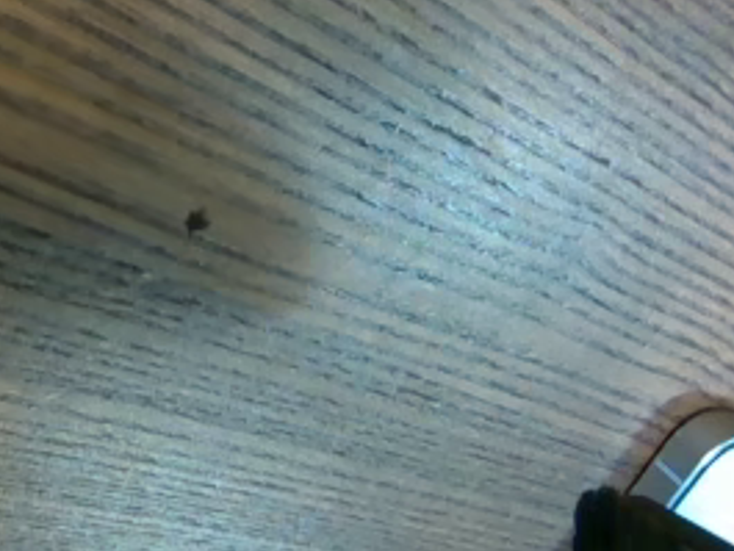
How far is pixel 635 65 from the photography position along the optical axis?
0.121 metres

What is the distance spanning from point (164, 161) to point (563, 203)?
5.8 centimetres

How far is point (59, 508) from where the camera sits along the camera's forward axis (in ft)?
0.364

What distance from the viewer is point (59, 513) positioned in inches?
4.38

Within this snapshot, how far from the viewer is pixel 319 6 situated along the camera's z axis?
94 millimetres

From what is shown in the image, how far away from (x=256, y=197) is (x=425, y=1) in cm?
2.8

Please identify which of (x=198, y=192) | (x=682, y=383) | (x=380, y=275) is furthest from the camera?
(x=682, y=383)

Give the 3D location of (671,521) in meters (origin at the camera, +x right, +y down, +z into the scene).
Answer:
(0.028, 0.023, 0.094)

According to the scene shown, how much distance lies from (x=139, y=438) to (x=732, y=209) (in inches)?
3.69

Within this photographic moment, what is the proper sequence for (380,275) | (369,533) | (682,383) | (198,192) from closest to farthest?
(198,192) → (380,275) → (369,533) → (682,383)

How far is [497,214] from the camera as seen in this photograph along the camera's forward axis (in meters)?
0.123

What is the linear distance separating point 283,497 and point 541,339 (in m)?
0.044

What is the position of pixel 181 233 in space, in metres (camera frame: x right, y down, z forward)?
(-0.021, -0.005, 0.099)

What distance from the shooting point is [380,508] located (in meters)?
0.142

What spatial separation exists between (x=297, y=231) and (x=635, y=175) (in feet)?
0.168

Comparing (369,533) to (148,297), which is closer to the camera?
(148,297)

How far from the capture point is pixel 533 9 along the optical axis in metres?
0.108

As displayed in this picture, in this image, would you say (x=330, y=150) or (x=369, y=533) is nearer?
(x=330, y=150)

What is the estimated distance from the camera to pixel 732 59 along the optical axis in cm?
13.0

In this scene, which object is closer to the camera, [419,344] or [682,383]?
[419,344]

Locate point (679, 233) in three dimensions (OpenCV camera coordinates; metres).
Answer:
(0.044, -0.006, 0.143)

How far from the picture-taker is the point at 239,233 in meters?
0.103

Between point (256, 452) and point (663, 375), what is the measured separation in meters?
0.073
